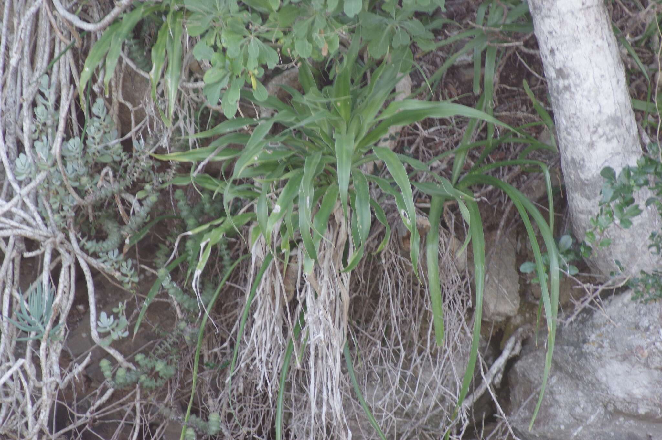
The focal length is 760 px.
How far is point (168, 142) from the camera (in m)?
1.872
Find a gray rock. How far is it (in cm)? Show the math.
Pixel: (500, 280)
Edges: (499, 321), (502, 236)
Size in the image = √((502 - 499)² + (321 - 236)²) = 85 px
True size ≈ 21.5 cm
Distance from the camera = focal length × true size / size in the image = 760 × 21.5 / 85 = 192.2 cm
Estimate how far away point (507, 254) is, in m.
1.918
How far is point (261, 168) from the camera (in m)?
1.723
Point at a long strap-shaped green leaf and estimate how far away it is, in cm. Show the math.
Pixel: (539, 263)
Edges: (511, 186), (531, 426)
Size in the image = √((531 - 511)² + (426 - 186)²) = 241 px
True size ≈ 50.9 cm
Distance from the camera = focal length × true size / size in the image = 760 × 50.9 / 241 = 160.5 cm
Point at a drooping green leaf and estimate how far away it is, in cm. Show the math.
Pixel: (344, 165)
Edges: (344, 134), (345, 216)
Size in the image = √((345 - 344)² + (216 - 134)²) = 82 px
True size ≈ 16.9 cm
Distance from the camera = focal length × true size / size in the image = 760 × 16.9 / 82 = 156.6 cm
